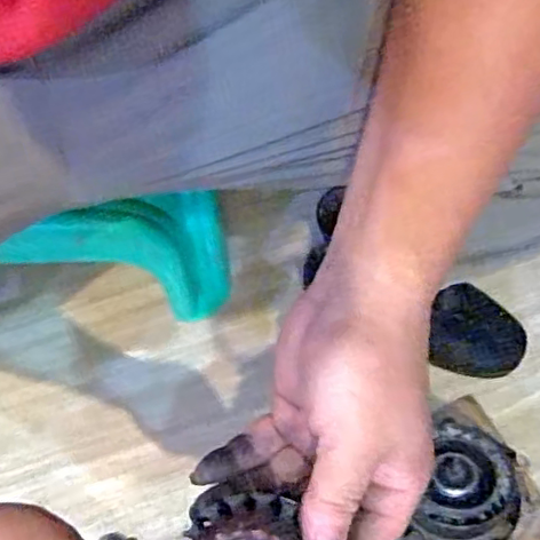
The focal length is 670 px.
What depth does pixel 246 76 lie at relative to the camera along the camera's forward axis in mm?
379

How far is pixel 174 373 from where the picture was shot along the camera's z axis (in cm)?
73.7

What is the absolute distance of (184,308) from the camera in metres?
0.714

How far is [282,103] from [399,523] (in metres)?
0.230

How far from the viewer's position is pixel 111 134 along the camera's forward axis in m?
0.372

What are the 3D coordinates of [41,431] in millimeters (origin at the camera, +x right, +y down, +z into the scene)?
(-251, 177, 696)

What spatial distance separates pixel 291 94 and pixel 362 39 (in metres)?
0.045

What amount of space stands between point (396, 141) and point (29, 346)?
561mm

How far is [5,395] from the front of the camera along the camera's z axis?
70.8 cm

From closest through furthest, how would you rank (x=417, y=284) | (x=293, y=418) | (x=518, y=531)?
(x=417, y=284) < (x=293, y=418) < (x=518, y=531)

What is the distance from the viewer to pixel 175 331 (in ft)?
2.440

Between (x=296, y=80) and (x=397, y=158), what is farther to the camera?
(x=296, y=80)

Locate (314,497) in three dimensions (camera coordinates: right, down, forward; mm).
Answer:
(17, 93, 269)

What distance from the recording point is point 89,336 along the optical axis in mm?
739

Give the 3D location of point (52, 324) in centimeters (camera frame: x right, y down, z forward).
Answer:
(-25.1, 6.3, 74.2)

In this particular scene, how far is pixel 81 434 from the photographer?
0.697m

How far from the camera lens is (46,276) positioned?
2.477 feet

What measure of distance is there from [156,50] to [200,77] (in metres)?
0.027

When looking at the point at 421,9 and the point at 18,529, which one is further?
the point at 421,9

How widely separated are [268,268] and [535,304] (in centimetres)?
30.9

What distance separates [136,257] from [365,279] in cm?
35.0

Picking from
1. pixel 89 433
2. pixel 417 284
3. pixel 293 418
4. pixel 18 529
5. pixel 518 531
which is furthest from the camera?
pixel 89 433

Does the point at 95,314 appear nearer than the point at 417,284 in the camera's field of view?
No
